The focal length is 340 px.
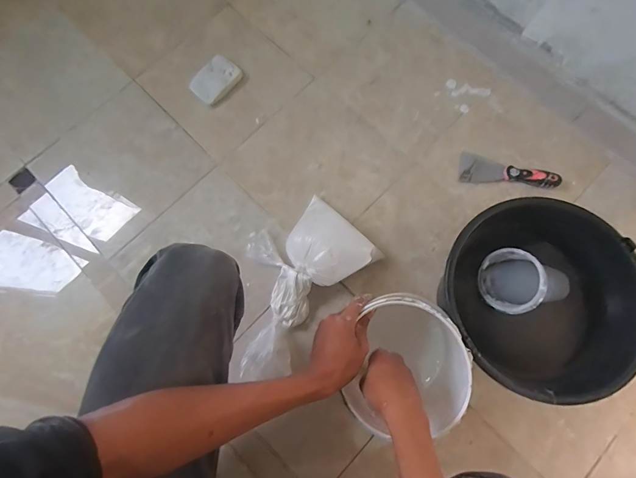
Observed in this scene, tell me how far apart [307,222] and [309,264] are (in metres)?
0.079

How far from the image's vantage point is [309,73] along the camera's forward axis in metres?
0.759

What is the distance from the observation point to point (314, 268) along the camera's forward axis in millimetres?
595

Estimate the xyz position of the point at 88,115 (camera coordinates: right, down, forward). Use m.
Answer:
(-0.483, -0.260, 0.720)

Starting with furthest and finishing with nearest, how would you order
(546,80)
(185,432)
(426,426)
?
(546,80), (426,426), (185,432)

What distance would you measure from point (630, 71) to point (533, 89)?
161 mm

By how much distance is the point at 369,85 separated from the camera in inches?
29.68

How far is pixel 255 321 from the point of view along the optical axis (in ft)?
2.143

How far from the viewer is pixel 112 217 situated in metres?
0.701

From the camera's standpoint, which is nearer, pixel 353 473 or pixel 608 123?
pixel 353 473

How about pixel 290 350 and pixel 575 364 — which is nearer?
pixel 575 364

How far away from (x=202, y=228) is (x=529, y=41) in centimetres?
76.3

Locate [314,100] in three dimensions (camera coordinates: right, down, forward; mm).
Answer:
(-7, -302, 746)

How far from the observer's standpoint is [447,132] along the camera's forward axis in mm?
741

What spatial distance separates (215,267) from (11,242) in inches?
22.58

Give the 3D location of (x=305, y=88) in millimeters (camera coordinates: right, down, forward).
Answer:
(-27, -330, 750)

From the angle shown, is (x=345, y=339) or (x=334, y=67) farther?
(x=334, y=67)

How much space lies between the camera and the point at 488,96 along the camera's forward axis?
2.463ft

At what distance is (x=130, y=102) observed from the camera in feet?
2.360

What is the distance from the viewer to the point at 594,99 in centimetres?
68.2

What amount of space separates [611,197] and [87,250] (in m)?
1.074

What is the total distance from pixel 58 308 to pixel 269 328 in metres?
0.405

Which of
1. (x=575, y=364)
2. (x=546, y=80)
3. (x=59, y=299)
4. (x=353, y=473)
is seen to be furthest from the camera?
(x=546, y=80)
